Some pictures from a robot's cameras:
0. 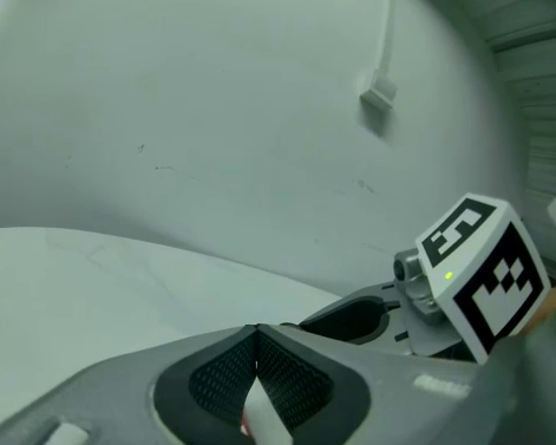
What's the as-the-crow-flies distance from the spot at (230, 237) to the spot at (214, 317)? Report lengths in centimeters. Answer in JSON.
{"estimate_cm": 23.2}
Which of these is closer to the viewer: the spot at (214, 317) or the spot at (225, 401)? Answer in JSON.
{"estimate": "spot at (225, 401)"}
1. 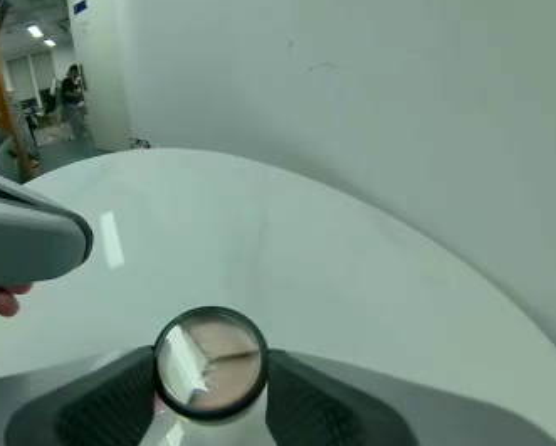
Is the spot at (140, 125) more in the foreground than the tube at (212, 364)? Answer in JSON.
{"estimate": false}
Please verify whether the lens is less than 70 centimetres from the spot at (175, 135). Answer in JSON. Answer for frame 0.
{"estimate": true}
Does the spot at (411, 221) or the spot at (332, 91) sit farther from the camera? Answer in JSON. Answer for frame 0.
{"estimate": "spot at (411, 221)"}
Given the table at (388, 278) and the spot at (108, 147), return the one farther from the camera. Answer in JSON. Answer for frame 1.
{"estimate": "spot at (108, 147)"}
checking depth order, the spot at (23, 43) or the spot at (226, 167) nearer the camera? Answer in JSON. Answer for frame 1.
{"estimate": "spot at (226, 167)"}
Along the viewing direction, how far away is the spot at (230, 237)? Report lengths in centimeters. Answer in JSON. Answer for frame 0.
{"estimate_cm": 44.3}
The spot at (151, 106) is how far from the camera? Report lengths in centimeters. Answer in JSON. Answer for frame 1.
{"estimate_cm": 134.6}
